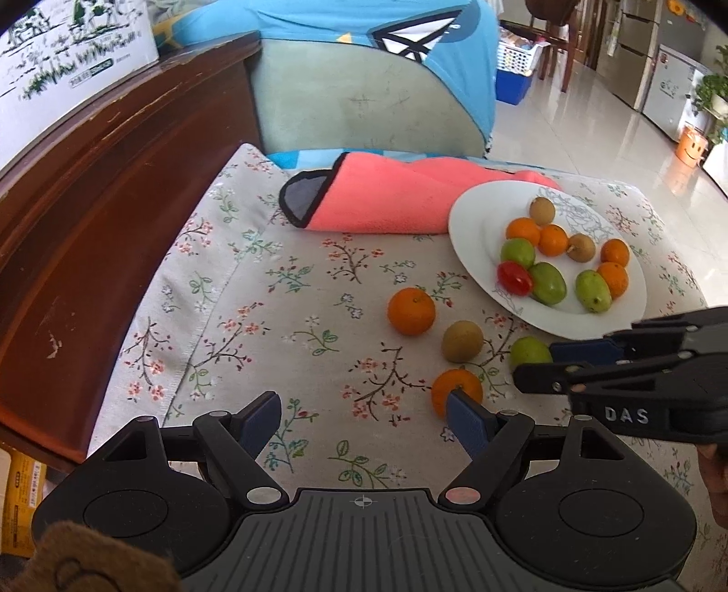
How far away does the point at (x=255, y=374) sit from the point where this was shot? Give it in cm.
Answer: 22.3cm.
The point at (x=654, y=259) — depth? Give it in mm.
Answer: 289mm.
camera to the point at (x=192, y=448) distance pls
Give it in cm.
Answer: 8.1cm.
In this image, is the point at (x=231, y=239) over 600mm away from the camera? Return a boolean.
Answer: False
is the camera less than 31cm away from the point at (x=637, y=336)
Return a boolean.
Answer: True
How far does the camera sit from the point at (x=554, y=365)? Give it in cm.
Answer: 16.9cm.
